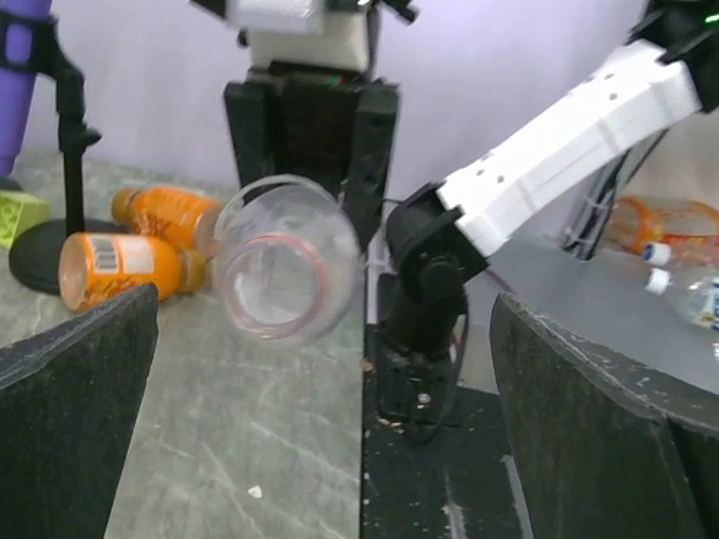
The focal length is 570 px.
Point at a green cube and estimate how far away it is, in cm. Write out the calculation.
Position in the image: (18, 212)
Edges: (8, 248), (26, 193)
Size in the image = sqrt((26 - 8)^2 + (248 - 193)^2) = 58 px
Actual size ≈ 5.6 cm
Depth = focal length * actual size / size in the image = 570 * 5.6 / 58 = 55.0 cm
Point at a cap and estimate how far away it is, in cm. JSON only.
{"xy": [658, 280], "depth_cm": 69.7}
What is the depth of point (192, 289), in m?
0.537
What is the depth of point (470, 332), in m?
0.575
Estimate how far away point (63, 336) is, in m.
0.107
